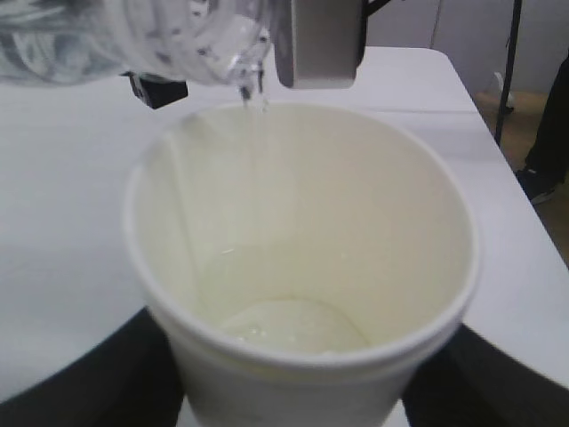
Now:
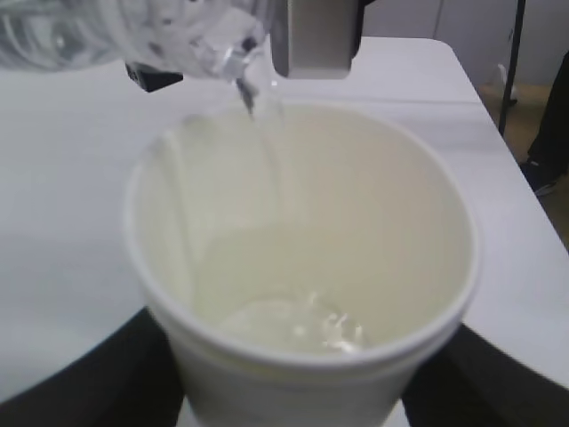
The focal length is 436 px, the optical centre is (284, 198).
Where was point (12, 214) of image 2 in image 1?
[12, 222]
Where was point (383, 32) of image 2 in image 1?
[381, 40]
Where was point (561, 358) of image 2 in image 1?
[557, 365]
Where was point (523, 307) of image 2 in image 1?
[519, 315]
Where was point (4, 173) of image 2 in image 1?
[5, 181]
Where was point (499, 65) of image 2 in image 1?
[495, 72]
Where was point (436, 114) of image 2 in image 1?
[433, 123]
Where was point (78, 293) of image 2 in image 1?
[78, 300]
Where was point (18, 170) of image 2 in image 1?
[18, 177]
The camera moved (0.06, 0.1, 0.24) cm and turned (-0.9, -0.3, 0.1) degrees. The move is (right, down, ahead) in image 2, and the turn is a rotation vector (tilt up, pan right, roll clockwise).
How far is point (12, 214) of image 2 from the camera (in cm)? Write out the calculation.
In image 1: (12, 222)
Lens distortion: small
With the camera's turn undone = (12, 222) rotated by (0.9, 0.3, -0.1) degrees = (15, 216)
Disparity in x = 15 − 12 = 3 px, too small to triangulate
Depth ≈ 27.4 cm
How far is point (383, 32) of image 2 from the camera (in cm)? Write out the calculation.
In image 1: (381, 40)
Lens distortion: small
With the camera's turn undone = (381, 40) rotated by (0.9, 0.3, -0.1) degrees = (384, 32)
Disparity in x = 384 − 383 = 1 px, too small to triangulate
Depth ≈ 165.0 cm
